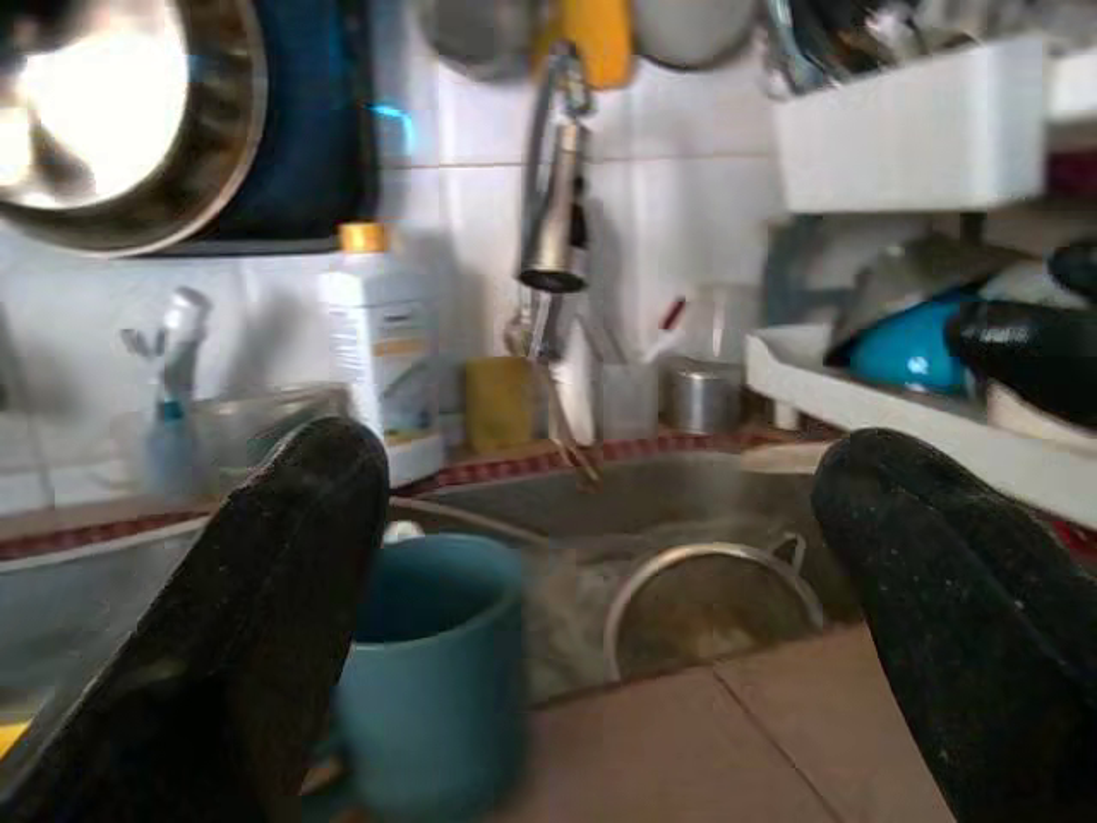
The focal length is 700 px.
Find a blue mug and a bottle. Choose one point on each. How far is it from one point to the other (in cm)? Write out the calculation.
Blue mug: pixel (432, 690), depth ≈ 23.2 cm
Bottle: pixel (379, 304), depth ≈ 55.7 cm
Offset in the image plane ≈ 20.2 cm
Depth offset = 55.7 − 23.2 = 32.5 cm
Straight-line distance = √(offset in the image plane² + depth offset²) = √(20.2² + 32.5²) = 38.3 cm
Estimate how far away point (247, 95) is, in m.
0.513
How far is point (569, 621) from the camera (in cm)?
56.5
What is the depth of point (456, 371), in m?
0.683
